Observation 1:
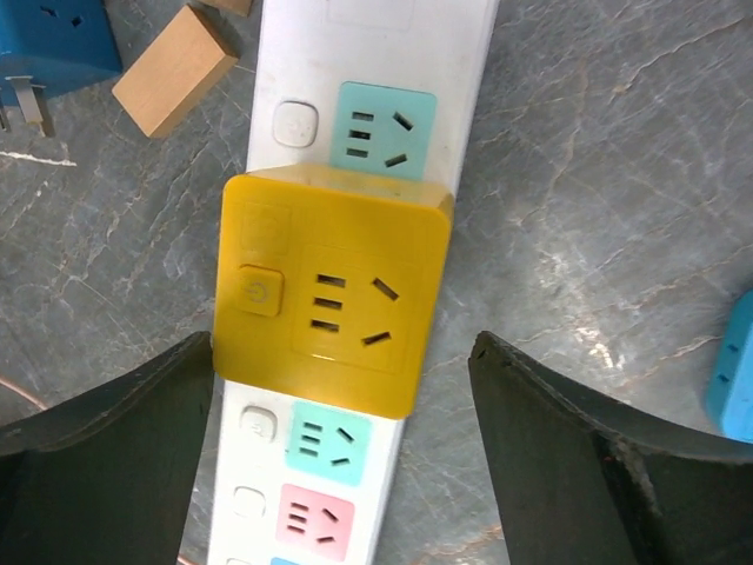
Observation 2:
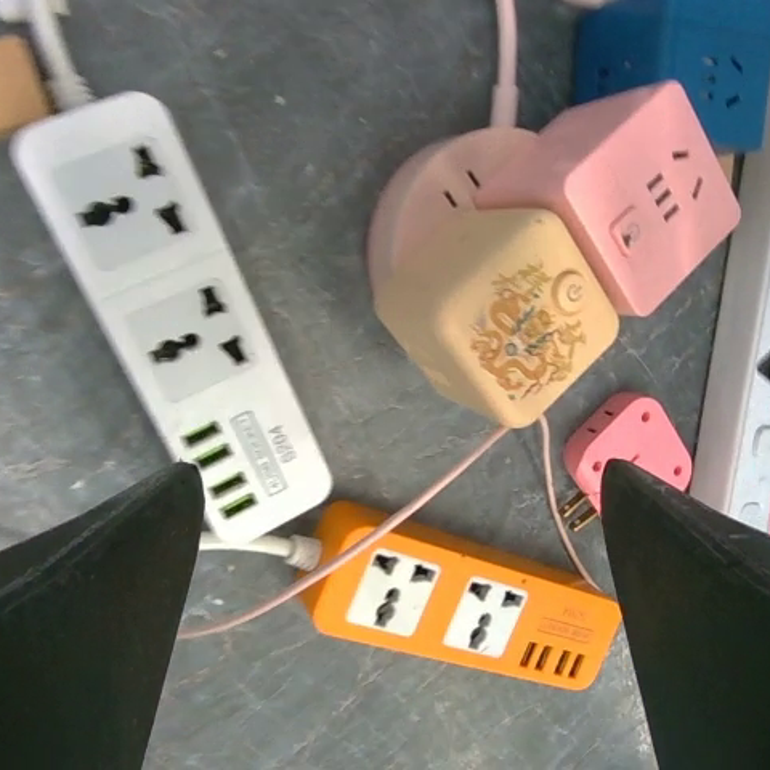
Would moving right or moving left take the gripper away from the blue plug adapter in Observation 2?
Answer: left
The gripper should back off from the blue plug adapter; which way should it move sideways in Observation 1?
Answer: right
